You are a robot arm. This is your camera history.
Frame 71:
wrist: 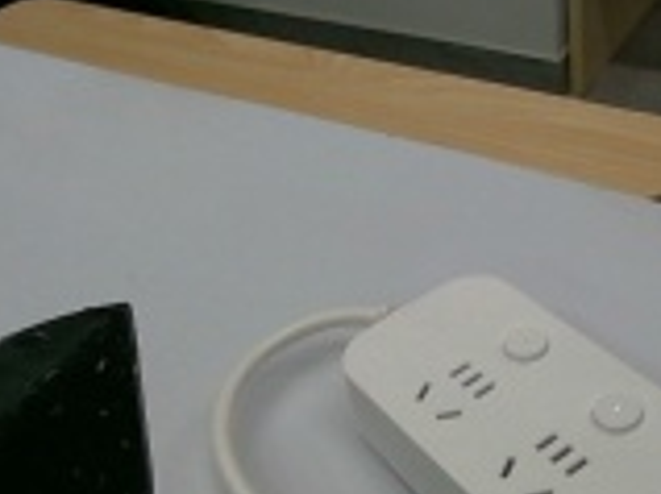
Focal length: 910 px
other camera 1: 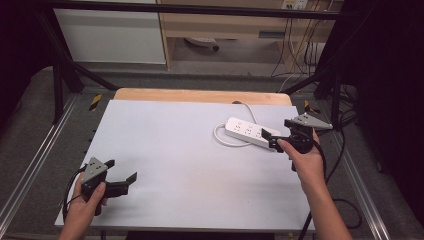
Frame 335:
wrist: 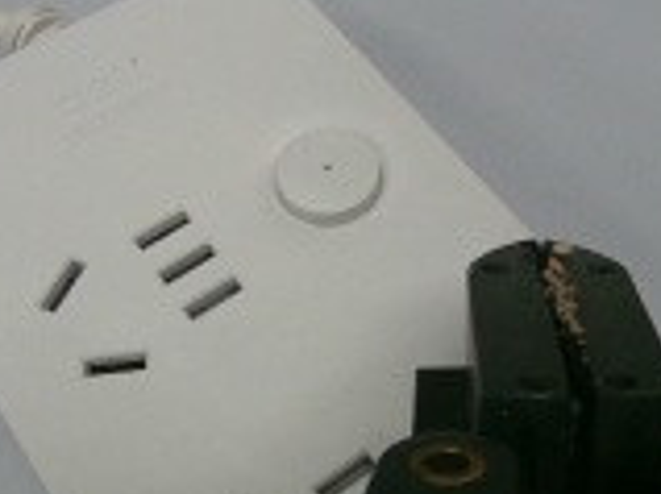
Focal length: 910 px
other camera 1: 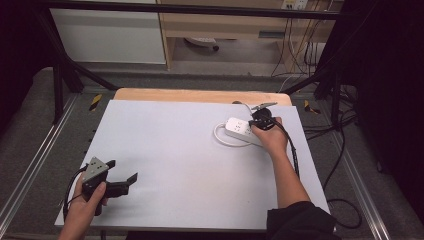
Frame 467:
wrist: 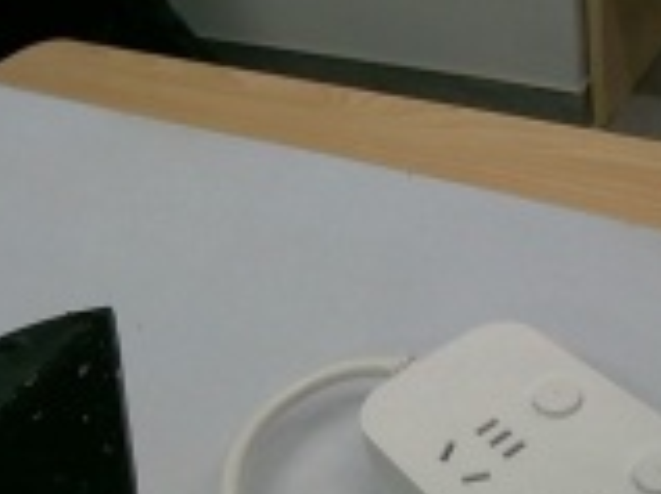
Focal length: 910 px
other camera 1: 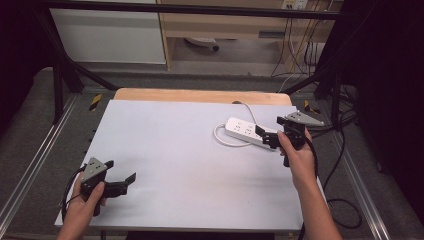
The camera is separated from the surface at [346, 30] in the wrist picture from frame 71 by 1.91 meters.
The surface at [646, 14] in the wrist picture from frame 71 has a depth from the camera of 1.89 meters.
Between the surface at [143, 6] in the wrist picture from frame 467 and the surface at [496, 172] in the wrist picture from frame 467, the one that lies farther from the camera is the surface at [143, 6] in the wrist picture from frame 467.
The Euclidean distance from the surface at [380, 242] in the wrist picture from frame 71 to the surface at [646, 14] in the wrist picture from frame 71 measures 1.71 meters.
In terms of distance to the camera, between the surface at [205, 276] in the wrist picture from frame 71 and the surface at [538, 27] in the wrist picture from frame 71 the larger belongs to the surface at [538, 27] in the wrist picture from frame 71.
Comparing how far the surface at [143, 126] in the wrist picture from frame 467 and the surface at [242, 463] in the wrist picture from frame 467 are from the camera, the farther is the surface at [143, 126] in the wrist picture from frame 467.
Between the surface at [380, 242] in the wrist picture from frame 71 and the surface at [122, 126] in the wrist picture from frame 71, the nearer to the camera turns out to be the surface at [380, 242] in the wrist picture from frame 71.
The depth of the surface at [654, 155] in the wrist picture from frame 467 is 0.45 meters.
